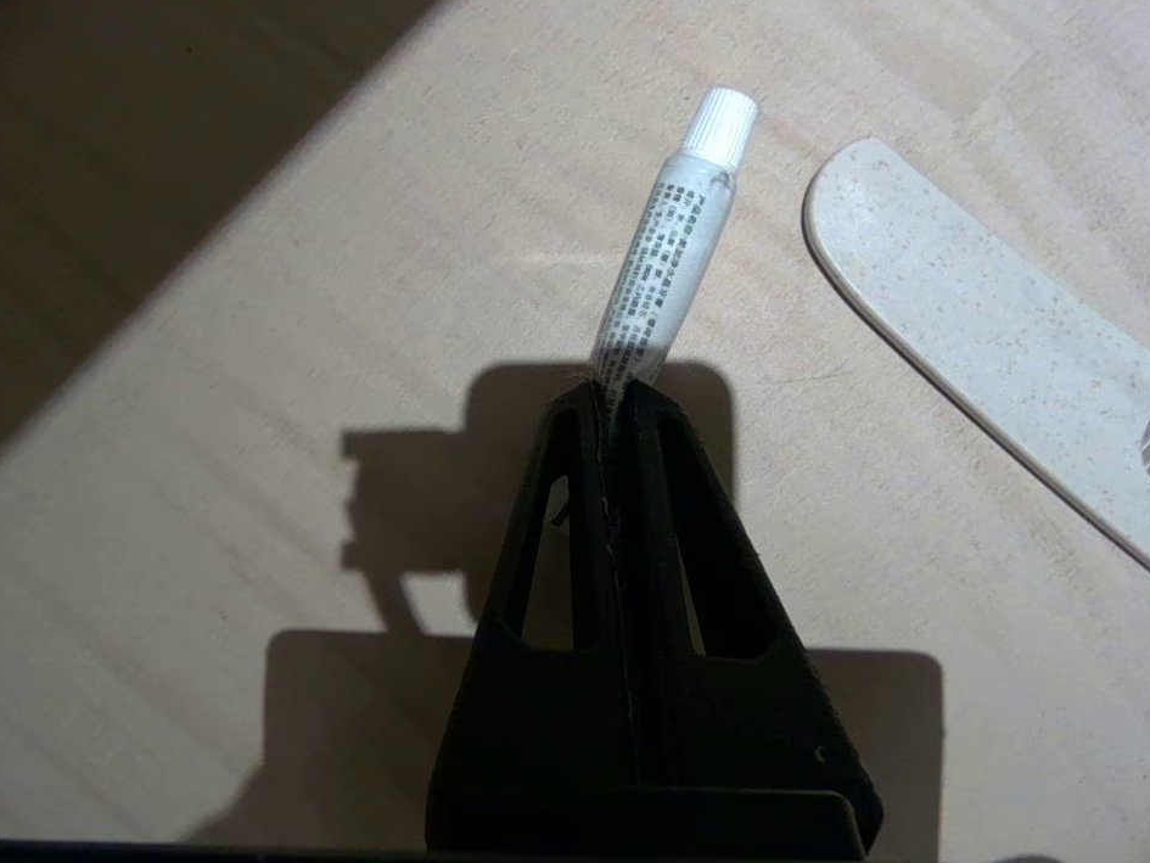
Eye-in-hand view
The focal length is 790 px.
> For a two-finger grasp, how wide is the small white toothpaste tube, in cm?
1.2 centimetres
> Could you estimate how far the pale speckled comb is from the camera, in cm?
12.2 centimetres
> Estimate the physical length of the small white toothpaste tube from the picture. Answer in cm.
5.0 centimetres
